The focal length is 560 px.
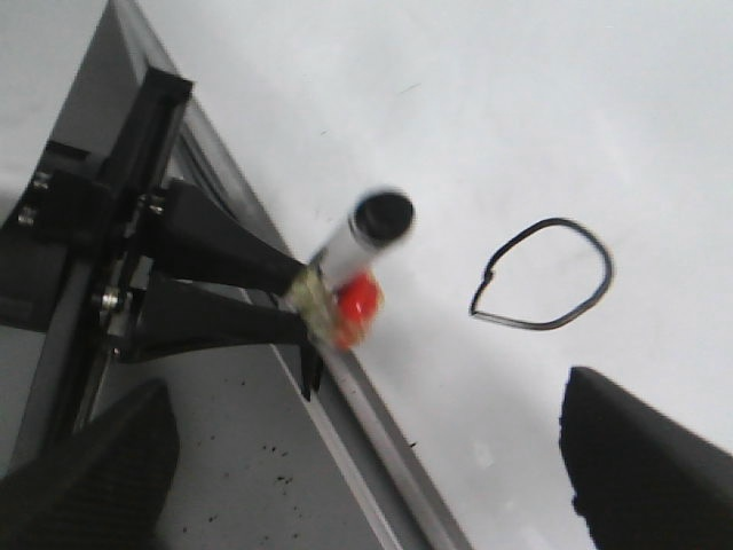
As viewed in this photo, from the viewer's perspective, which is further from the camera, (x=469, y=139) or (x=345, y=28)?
(x=345, y=28)

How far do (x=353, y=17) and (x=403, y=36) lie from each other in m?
0.04

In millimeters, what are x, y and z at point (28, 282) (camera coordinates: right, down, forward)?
(-96, 5, 158)

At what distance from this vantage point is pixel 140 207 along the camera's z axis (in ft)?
0.61

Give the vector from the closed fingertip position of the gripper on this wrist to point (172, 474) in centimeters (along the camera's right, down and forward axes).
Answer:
(-3.9, 0.9, -0.8)

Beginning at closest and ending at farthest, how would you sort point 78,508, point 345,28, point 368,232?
point 78,508, point 368,232, point 345,28

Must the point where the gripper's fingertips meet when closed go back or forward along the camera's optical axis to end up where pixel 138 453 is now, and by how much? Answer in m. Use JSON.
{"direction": "back", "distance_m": 0.024}

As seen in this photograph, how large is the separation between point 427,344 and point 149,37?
327mm

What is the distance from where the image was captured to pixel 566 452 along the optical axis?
111 mm

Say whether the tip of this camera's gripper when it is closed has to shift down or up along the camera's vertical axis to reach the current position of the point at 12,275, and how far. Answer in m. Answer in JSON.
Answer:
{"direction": "up", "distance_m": 0.028}

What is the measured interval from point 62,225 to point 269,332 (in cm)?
7.3

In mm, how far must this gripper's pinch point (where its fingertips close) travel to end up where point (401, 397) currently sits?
182

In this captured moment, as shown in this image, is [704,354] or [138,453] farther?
[704,354]

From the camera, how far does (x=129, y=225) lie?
185 millimetres

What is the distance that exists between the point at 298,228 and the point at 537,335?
159 millimetres

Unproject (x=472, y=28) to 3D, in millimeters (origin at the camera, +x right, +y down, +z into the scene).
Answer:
(45, -104, 250)

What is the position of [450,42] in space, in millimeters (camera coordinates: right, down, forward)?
(36, -100, 257)

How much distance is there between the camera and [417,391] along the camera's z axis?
28.7 cm

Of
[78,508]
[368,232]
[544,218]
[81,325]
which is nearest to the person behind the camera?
[78,508]

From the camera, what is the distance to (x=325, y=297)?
183mm

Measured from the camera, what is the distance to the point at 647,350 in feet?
0.70

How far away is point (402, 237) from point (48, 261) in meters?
0.10

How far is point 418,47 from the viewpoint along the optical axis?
0.882 feet

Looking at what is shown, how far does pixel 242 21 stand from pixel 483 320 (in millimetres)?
242

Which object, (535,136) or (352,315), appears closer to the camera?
(352,315)

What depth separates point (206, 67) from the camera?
386mm

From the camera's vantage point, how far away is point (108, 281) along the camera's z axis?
0.579ft
